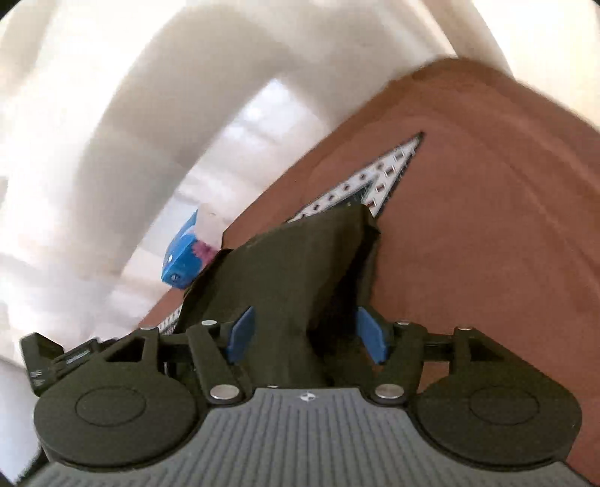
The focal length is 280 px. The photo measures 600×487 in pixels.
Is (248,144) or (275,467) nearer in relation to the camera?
(275,467)

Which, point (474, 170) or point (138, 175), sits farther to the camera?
point (138, 175)

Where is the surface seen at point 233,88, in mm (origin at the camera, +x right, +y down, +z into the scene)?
(-106, -257, 372)

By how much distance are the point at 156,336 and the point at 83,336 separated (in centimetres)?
101.3

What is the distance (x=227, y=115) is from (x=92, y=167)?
273 mm

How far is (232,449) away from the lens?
41mm

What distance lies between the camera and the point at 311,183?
401 mm

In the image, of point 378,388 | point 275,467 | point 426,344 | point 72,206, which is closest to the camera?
point 275,467

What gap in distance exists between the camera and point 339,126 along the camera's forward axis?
0.43 meters

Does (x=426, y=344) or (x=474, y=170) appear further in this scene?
(x=474, y=170)

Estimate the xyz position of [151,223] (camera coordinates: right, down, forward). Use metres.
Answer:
(-0.313, -0.066, 0.523)

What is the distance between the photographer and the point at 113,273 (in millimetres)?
582

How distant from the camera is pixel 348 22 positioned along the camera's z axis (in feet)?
1.02

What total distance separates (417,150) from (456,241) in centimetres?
12.4

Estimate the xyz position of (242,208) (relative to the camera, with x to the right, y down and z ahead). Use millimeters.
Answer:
(-121, -94, 555)

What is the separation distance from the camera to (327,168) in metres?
0.39

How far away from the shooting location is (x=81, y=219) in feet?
1.47

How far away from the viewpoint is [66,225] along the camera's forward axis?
0.44 m

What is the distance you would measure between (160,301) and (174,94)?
1.730 feet

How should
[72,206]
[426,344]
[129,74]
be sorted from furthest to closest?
1. [72,206]
2. [129,74]
3. [426,344]

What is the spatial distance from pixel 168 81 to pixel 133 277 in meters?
0.48

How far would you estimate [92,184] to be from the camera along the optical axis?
416 millimetres

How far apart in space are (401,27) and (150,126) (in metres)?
0.44
